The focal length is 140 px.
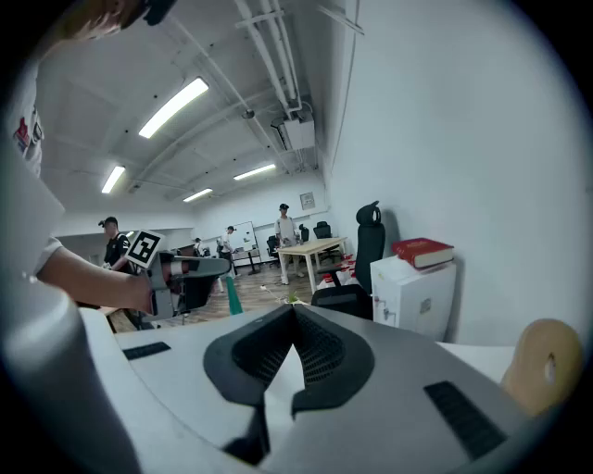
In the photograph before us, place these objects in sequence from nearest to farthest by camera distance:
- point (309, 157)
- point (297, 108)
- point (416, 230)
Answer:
1. point (416, 230)
2. point (297, 108)
3. point (309, 157)

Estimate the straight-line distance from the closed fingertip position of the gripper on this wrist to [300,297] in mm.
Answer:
2313

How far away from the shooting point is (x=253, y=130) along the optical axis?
2700 mm

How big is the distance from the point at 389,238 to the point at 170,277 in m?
1.254

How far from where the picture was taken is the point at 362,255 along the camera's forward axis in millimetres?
1079

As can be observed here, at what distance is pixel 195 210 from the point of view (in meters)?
5.546

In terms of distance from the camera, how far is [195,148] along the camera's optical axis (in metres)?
2.677

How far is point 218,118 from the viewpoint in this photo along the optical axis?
207.0 centimetres

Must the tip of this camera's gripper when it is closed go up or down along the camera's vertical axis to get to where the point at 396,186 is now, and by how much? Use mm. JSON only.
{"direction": "up", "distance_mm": 358}

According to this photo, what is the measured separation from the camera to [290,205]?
16.673ft

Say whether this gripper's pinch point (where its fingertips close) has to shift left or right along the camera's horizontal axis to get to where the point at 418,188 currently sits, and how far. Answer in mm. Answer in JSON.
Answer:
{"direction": "right", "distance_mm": 630}

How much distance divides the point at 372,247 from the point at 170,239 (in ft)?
22.536

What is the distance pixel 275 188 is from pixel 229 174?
1726mm

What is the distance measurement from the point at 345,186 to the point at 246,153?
307.5cm

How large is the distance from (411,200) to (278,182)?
193.23 inches

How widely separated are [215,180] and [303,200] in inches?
129.23

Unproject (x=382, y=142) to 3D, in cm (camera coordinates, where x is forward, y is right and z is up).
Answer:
(73.5, 58.8, 61.6)

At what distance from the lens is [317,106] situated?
2.044 metres

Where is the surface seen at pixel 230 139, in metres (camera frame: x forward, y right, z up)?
(2.804, -1.526, 2.297)

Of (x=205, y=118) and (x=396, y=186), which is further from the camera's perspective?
(x=205, y=118)

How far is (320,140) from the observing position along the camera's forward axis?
3017 mm

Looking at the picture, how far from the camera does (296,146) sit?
286.5 centimetres

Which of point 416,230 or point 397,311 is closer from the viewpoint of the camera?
point 397,311

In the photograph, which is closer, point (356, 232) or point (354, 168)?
point (354, 168)

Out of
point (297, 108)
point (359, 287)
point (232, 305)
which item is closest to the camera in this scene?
point (232, 305)

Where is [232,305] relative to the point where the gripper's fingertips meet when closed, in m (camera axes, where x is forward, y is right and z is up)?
(0.117, -0.104, -0.074)

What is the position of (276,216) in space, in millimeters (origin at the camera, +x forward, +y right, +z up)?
(5175, -646, 695)
